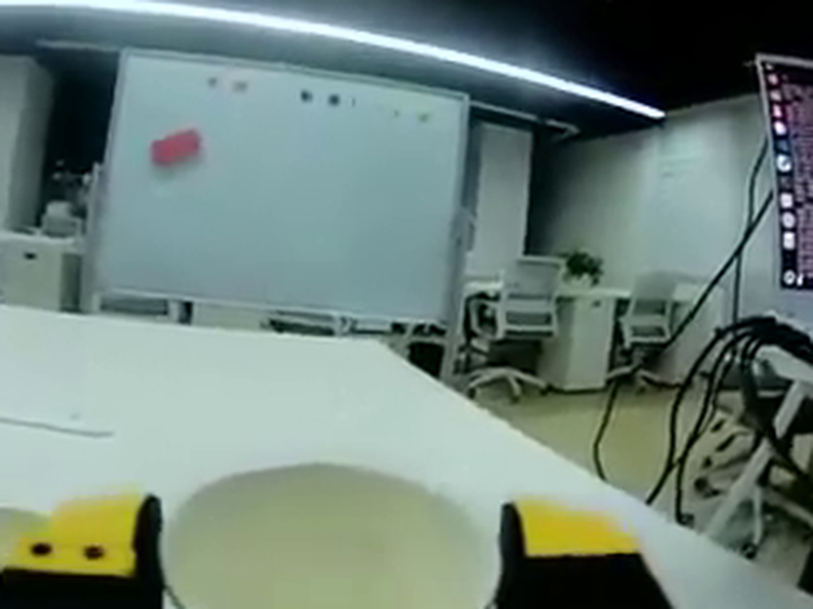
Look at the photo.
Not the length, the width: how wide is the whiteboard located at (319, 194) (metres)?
Probably around 0.58 metres.

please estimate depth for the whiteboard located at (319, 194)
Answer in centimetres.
It's 134 centimetres away.

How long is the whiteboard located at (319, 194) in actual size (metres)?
Estimated 0.88 metres.

